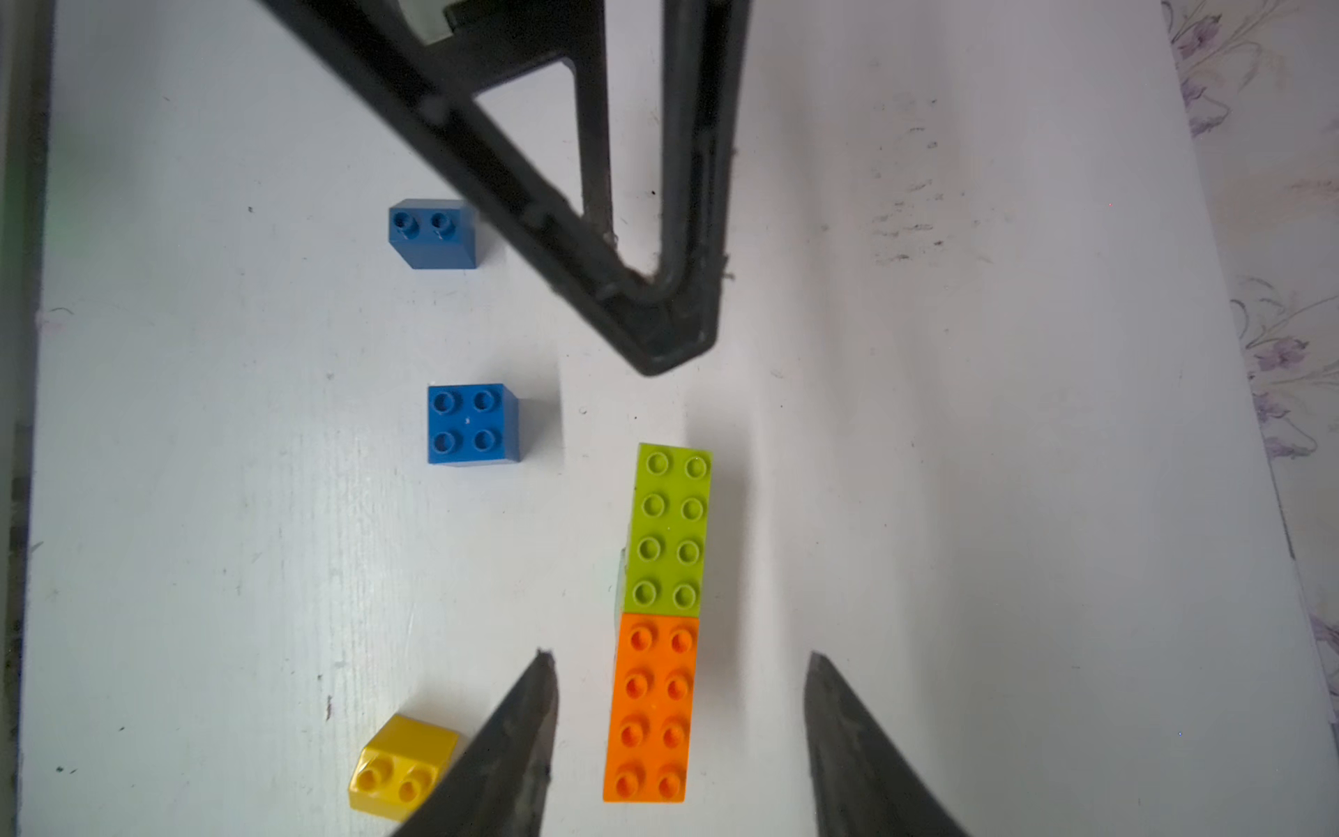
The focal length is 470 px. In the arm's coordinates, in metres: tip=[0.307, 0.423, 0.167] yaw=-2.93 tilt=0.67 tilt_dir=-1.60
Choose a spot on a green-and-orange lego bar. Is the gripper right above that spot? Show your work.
Green-and-orange lego bar: at (665, 549)
Where the gripper would land: (627, 597)
Offset right in the image ≈ 0.016 m
Offset up in the image ≈ 0.017 m
Image right, in the arm's axes = (cos(yaw), sin(yaw)) = (cos(-2.93), sin(-2.93)) = (-0.978, -0.210)
Image up, in the arm's axes = (-sin(yaw), cos(yaw)) = (0.210, -0.978)
Move = offset right · image right + offset up · image up = 0.016 · (-0.978, -0.210) + 0.017 · (0.210, -0.978) = (-0.012, -0.020) m
Target = tip + move = (0.307, 0.423) + (-0.012, -0.020) = (0.295, 0.403) m
Distance to move = √((-0.012)² + (-0.020)²) = 0.023 m
Lined up (within 0.02 m)? 0.023 ≥ 0.02, so no
